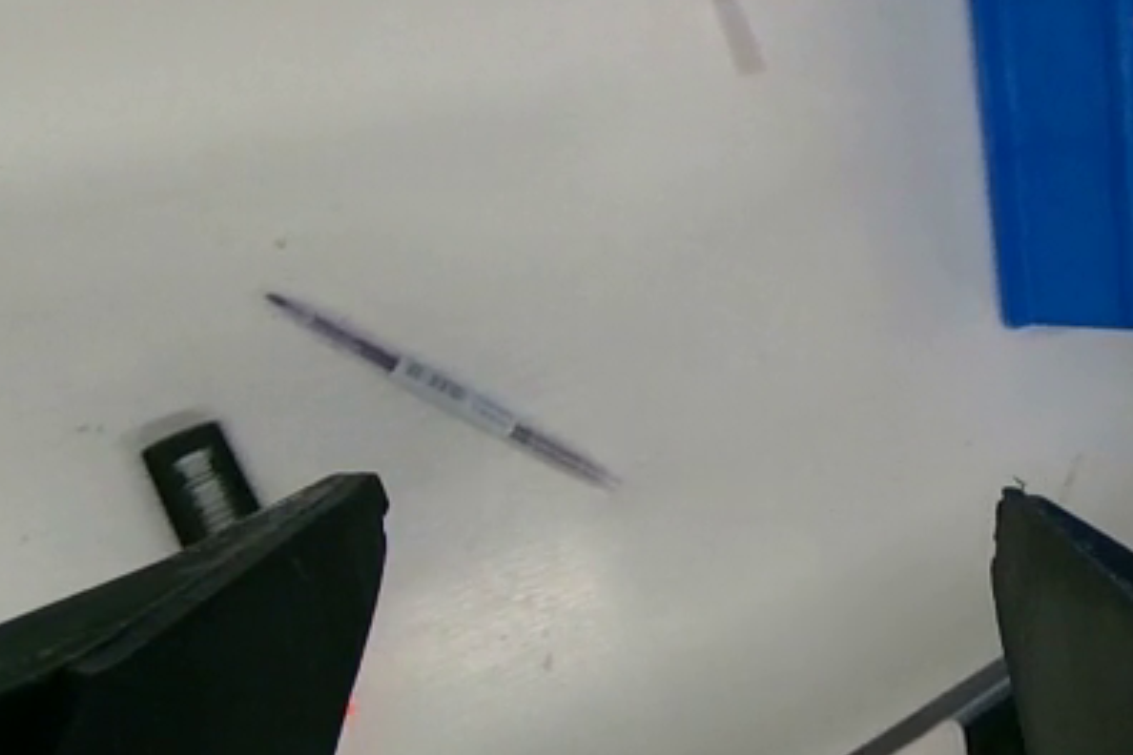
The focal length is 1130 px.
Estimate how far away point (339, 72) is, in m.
0.358
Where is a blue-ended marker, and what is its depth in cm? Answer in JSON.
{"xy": [413, 373], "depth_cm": 37.4}
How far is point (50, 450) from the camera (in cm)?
31.6
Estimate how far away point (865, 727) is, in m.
0.529
